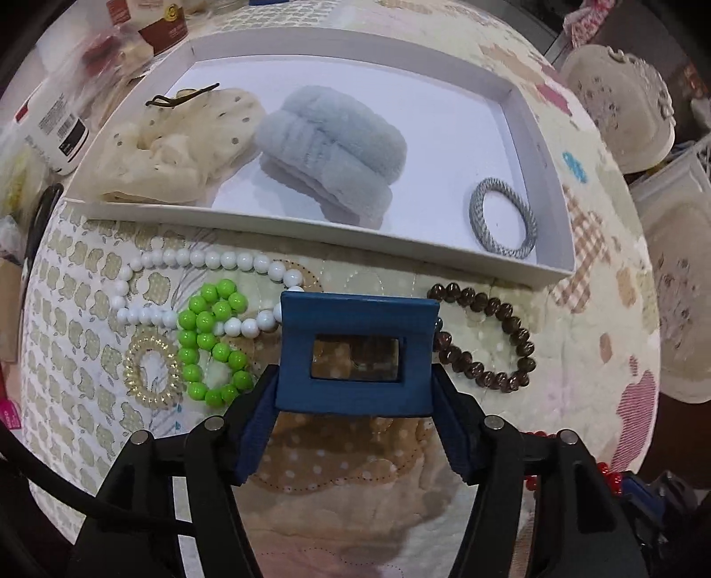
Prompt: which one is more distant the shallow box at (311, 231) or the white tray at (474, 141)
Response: The white tray

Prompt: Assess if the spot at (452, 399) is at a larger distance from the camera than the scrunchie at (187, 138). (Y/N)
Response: N

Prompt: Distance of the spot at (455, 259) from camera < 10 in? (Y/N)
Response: Y

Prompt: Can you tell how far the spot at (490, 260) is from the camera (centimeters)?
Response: Around 12 cm

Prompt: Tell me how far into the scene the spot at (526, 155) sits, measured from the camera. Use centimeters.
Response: Around 17 cm

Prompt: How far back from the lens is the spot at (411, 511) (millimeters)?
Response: Around 116 mm

